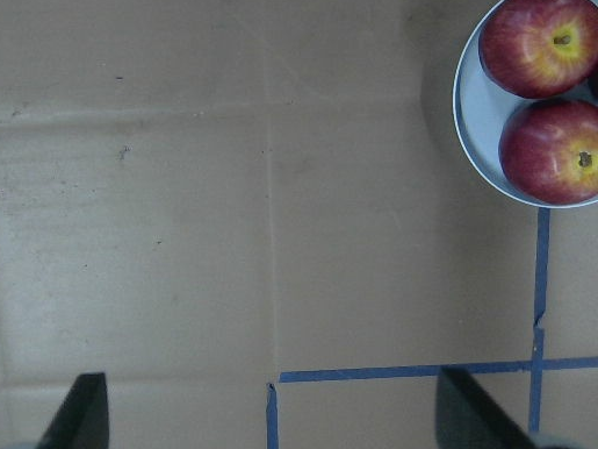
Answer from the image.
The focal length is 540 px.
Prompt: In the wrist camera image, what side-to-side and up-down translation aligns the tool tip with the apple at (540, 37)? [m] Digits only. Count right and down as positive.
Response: [+0.199, -0.139]

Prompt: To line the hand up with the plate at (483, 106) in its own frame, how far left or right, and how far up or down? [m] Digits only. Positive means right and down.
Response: [+0.192, -0.096]

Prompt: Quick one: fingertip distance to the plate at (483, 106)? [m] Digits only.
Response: 0.361

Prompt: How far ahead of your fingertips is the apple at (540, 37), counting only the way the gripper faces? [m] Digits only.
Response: 0.224

